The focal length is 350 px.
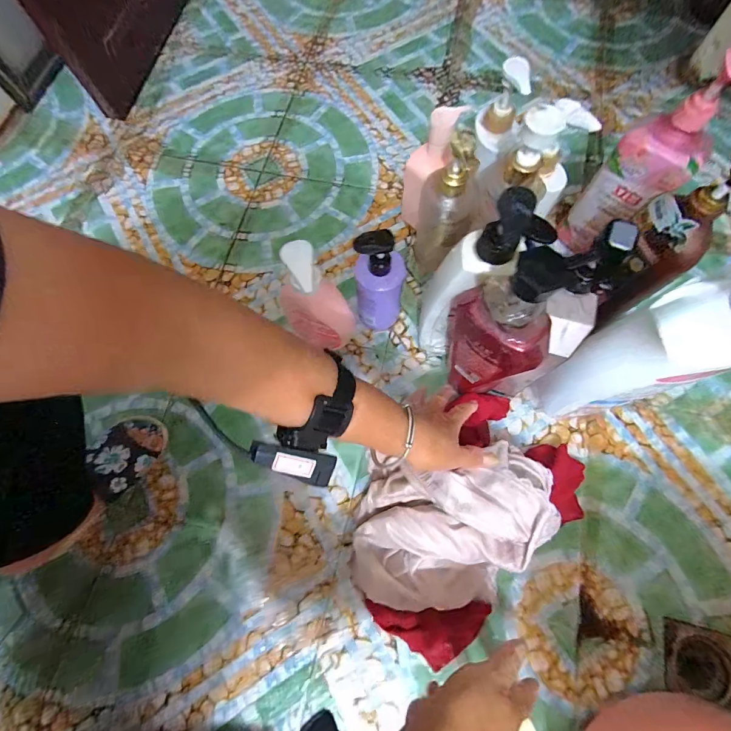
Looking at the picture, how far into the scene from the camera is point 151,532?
1.520 ft

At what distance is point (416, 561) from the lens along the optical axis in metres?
0.388

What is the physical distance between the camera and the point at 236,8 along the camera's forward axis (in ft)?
3.081

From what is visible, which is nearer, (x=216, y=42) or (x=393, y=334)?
(x=393, y=334)

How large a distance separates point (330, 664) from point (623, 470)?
0.444 meters

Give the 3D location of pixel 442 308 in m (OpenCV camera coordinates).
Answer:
(0.088, -0.065, 0.402)

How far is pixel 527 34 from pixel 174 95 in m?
0.765

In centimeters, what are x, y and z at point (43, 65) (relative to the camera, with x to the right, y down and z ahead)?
(-64.9, -60.4, 70.8)

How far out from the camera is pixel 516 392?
48.8 cm

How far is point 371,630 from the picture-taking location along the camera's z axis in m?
0.427

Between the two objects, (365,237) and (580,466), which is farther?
(580,466)

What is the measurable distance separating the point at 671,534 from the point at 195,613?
608 mm

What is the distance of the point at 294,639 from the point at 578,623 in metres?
0.342

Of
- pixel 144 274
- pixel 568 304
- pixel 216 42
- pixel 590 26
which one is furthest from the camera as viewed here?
pixel 216 42

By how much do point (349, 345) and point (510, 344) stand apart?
0.887 feet

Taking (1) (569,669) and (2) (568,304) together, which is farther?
(1) (569,669)

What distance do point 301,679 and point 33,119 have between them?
1173 mm

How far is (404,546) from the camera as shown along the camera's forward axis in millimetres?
394

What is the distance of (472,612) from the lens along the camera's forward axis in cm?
41.1

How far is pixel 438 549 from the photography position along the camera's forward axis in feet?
1.271

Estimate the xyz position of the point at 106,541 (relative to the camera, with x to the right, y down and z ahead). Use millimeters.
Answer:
(-336, 228, 456)

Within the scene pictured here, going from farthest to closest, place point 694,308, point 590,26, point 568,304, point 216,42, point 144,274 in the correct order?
point 216,42 > point 590,26 > point 568,304 > point 694,308 > point 144,274

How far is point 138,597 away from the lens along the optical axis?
17.36 inches
